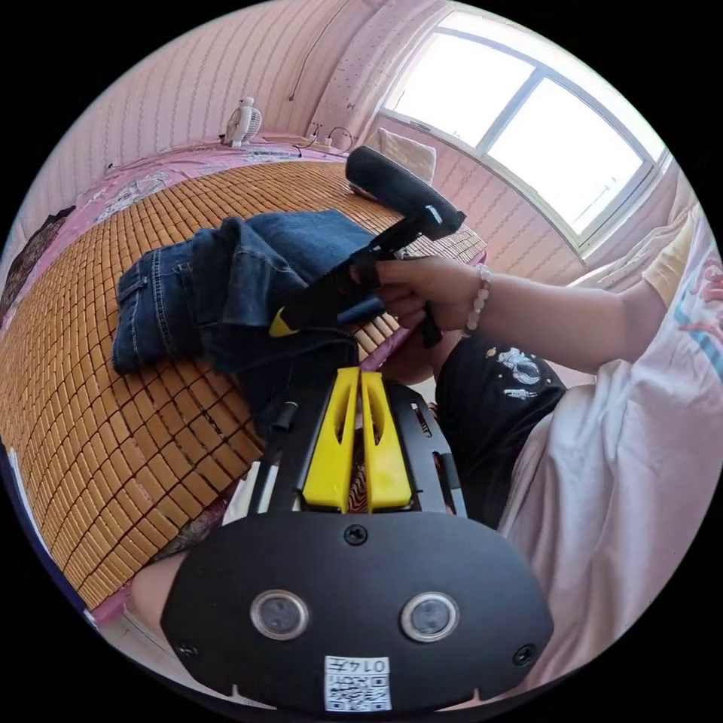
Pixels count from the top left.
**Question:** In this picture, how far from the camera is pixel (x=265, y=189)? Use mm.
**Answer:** Around 411 mm.

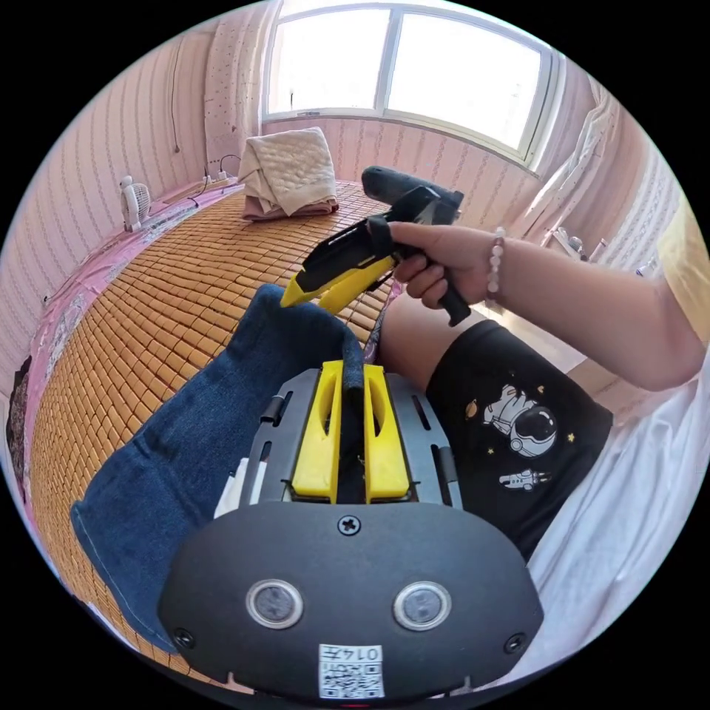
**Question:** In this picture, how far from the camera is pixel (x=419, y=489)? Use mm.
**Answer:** Around 57 mm.

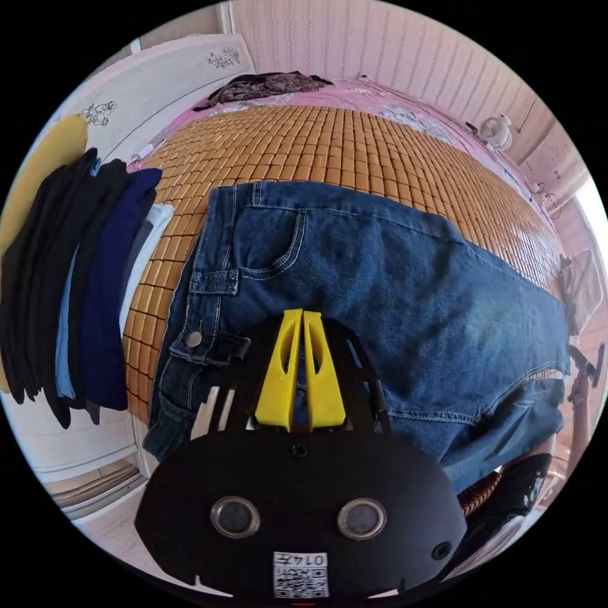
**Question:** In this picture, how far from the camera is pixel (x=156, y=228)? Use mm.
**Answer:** Around 174 mm.

